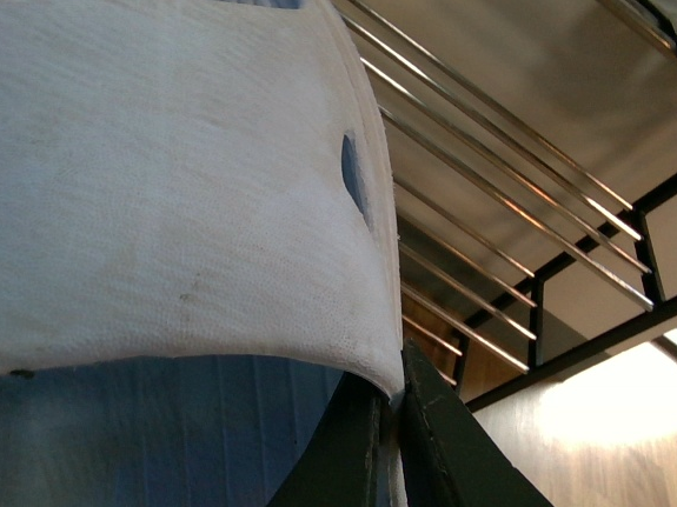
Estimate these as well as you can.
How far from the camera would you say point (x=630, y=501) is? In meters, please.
0.769 m

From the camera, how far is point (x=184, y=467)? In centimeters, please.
11.5 cm

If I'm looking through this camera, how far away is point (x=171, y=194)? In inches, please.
2.6 in

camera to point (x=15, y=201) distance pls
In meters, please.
0.063 m

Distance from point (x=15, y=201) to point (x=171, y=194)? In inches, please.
0.8 in

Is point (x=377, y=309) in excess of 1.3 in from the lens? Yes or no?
yes

